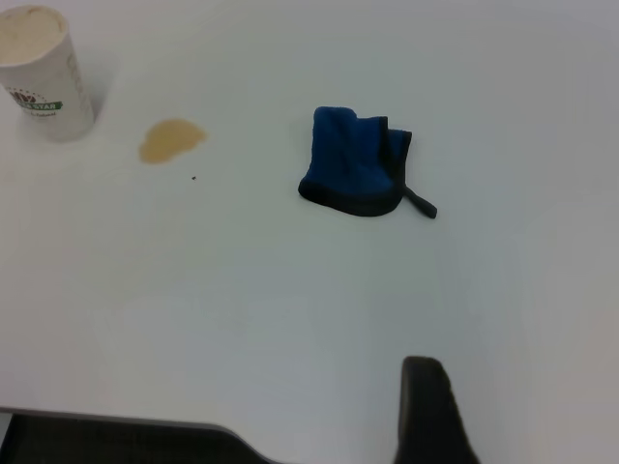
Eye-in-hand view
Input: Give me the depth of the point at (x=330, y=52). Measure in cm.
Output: Approximately 68.3 cm.
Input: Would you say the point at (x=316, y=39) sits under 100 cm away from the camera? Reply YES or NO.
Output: YES
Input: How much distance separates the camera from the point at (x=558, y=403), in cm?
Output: The camera is 46.7 cm from the point at (x=558, y=403).
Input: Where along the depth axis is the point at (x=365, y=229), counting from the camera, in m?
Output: The depth is 0.557 m.
